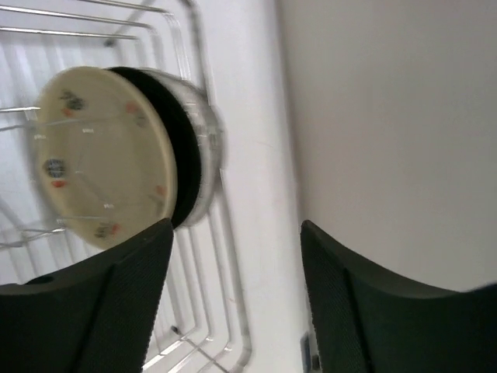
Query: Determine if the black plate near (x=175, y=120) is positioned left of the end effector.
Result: Yep
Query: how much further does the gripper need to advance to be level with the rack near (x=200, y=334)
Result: 3.8 centimeters
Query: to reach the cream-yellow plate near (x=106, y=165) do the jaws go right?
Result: Nope
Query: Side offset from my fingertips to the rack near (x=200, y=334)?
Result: Left by 6.6 centimeters
